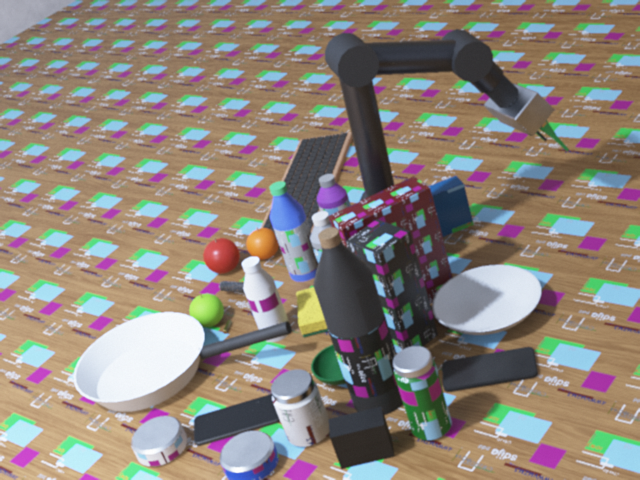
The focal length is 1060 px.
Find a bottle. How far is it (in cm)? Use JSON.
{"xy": [263, 296], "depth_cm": 180.6}
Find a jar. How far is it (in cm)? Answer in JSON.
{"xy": [422, 393], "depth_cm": 148.9}
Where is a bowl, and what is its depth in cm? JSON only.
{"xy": [487, 299], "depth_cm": 178.3}
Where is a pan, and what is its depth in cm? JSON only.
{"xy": [153, 359], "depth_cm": 190.5}
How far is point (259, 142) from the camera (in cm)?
256.8
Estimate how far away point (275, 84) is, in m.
2.85
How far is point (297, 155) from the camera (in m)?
2.41
